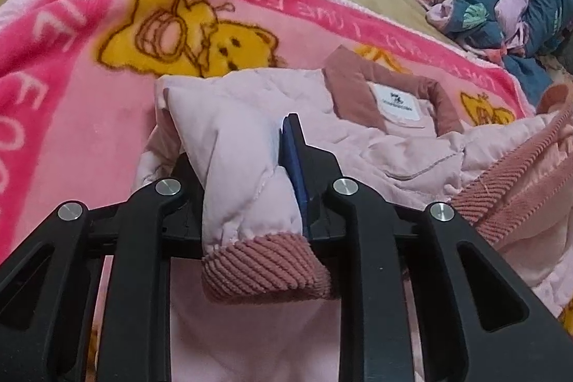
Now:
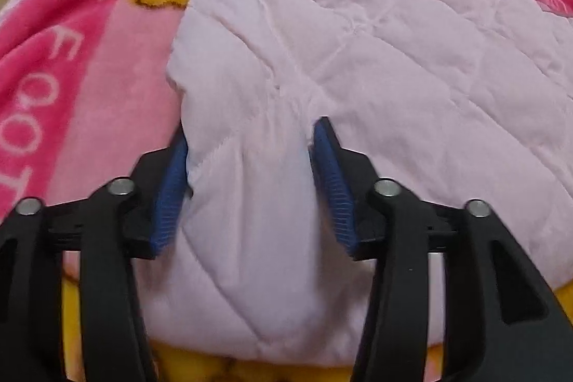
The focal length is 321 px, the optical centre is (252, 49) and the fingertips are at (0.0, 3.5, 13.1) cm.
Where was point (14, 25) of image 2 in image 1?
out of view
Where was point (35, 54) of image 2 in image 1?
[2, 98]
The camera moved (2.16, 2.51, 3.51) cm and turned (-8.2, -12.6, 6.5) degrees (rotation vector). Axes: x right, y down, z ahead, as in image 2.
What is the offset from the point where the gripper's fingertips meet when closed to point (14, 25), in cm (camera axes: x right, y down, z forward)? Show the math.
Same point in image 1: out of view, so can't triangulate
Depth by eye ≈ 22.9 cm
Right of the camera ≈ -21.4 cm
Down from the camera ≈ -2.1 cm
Offset = (right, down, depth) − fingertips = (-21.4, -2.1, 22.9) − (0.0, 3.5, 13.1) = (-21.4, -5.6, 9.8) cm
Would closing now pinch that exact spot? no
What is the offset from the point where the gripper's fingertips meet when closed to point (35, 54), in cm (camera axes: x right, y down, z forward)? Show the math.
Same point in image 1: (2, 98)
Lens distortion: too large to triangulate
Depth by eye ≈ 22.2 cm
Right of the camera ≈ -18.0 cm
Down from the camera ≈ 0.5 cm
Offset = (right, down, depth) − fingertips = (-18.0, 0.5, 22.2) − (0.0, 3.5, 13.1) = (-18.0, -3.0, 9.1) cm
Would closing now pinch that exact spot? no
